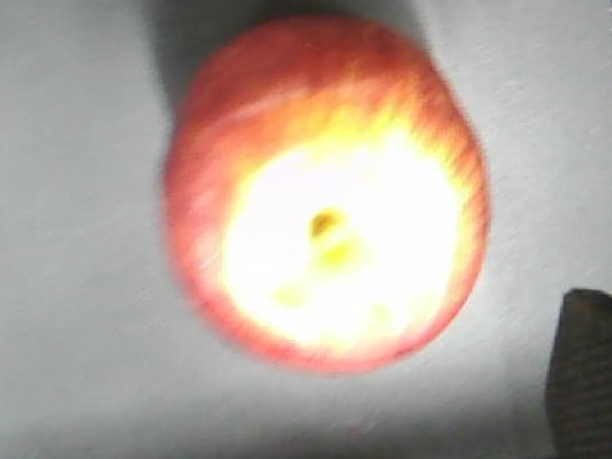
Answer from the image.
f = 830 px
Find the red apple. Give the pixel, then the depth in inches.
Answer:
(x=327, y=190), 7 inches
Is point (x=498, y=395) less than 20 inches out from the lens?
Answer:
yep
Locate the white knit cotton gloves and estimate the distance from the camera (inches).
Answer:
I'd need a view that shows the white knit cotton gloves, and this one doesn't.
